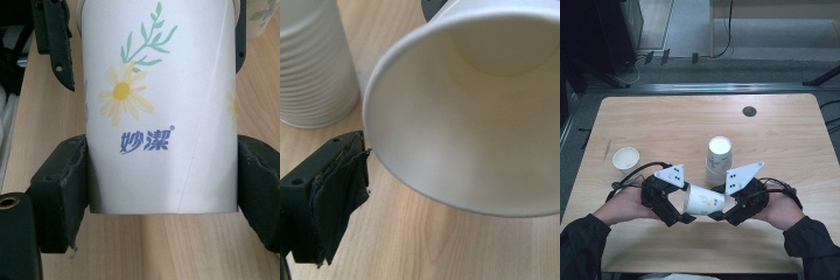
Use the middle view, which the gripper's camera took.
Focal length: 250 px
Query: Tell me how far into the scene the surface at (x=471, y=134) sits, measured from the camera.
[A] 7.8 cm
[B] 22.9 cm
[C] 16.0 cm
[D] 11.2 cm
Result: D
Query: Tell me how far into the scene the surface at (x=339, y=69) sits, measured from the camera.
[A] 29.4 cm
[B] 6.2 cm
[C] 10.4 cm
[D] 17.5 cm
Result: D
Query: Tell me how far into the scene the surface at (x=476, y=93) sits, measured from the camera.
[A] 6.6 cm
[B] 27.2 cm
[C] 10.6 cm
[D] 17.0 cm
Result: C
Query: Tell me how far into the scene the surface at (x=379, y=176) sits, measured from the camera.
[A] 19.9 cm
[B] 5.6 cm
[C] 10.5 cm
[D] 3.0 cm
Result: A
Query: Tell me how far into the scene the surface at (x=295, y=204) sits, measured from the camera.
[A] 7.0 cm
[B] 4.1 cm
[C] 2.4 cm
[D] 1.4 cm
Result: A
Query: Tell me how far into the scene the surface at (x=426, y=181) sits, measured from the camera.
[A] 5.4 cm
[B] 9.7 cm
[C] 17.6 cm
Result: B
